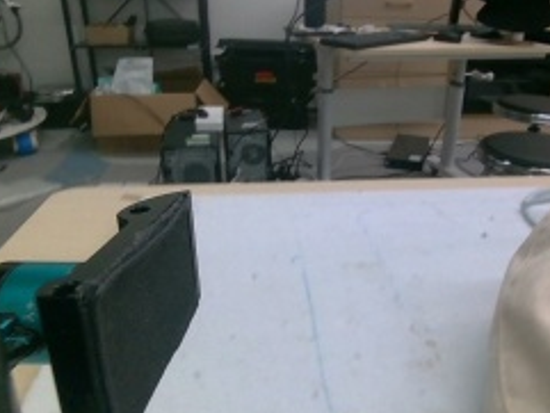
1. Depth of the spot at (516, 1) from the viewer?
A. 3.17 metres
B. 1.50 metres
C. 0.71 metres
B
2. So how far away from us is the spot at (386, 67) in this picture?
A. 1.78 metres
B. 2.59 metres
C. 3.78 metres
B
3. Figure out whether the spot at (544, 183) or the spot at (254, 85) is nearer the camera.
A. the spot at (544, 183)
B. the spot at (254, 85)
A
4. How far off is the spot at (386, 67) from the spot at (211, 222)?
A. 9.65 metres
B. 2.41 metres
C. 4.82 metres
B
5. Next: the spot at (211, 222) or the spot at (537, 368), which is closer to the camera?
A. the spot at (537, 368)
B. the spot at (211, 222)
A
